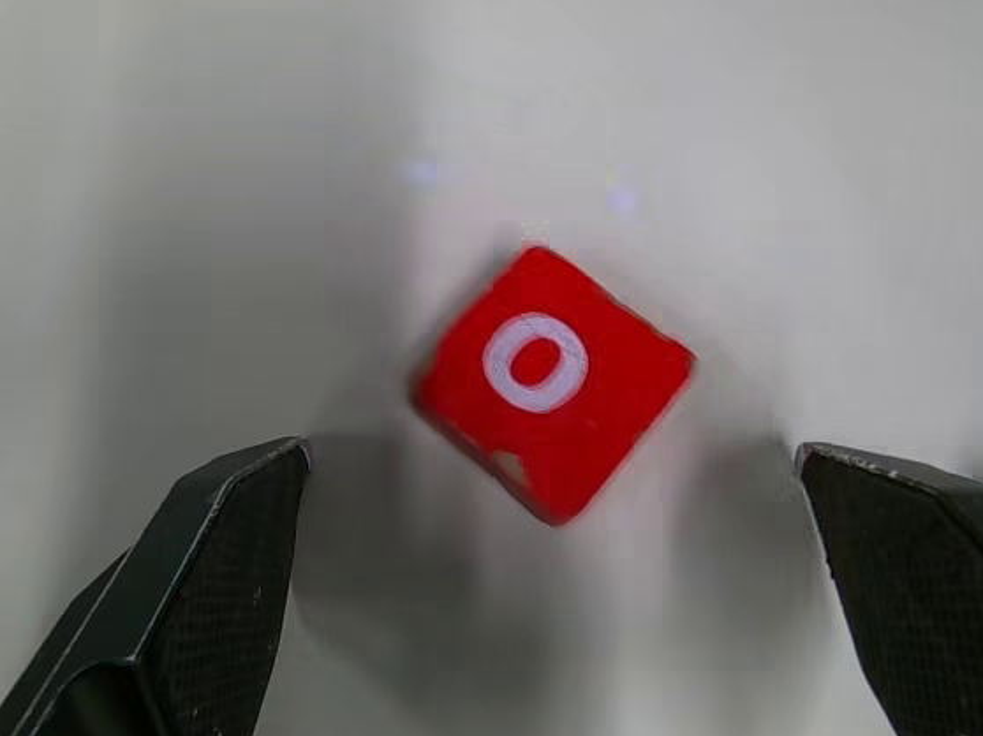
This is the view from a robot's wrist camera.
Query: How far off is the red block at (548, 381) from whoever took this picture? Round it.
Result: 10 cm.
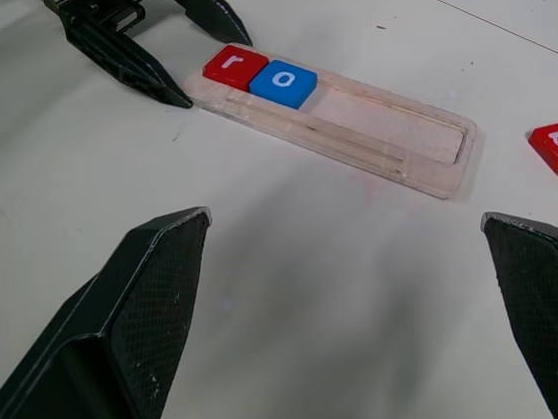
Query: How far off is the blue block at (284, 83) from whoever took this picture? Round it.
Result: 23 cm.
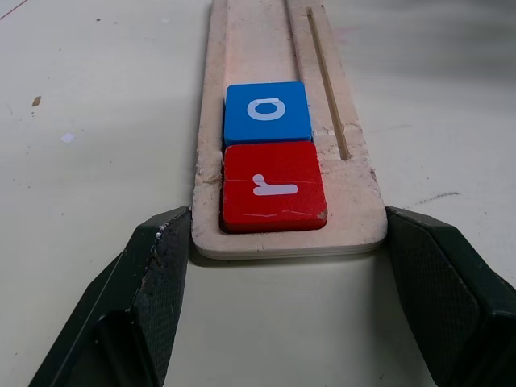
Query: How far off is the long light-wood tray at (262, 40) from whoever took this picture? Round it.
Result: 17 cm.
